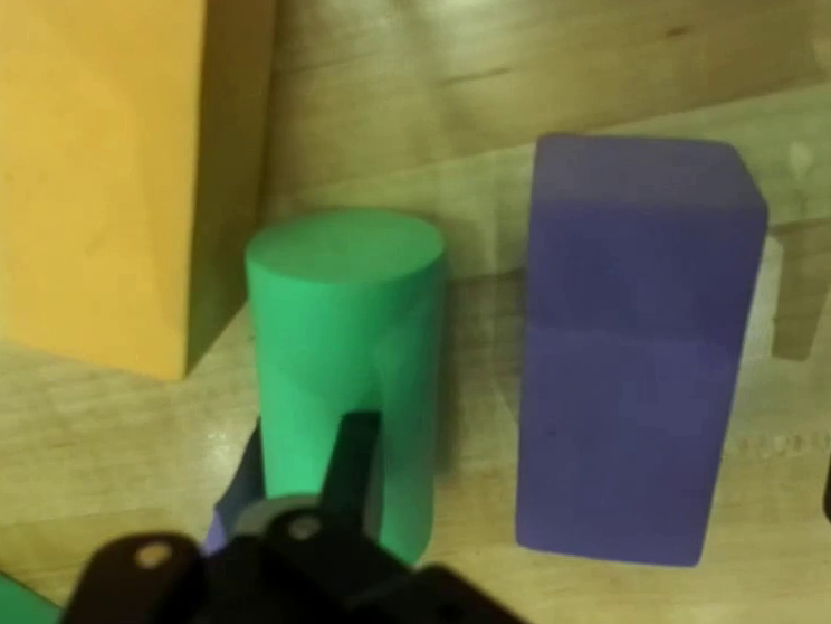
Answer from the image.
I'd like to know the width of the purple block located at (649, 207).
1.4 inches
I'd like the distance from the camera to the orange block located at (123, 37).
4.9 inches
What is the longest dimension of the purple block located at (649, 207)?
3.1 inches
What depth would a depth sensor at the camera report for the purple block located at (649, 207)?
4.9 inches
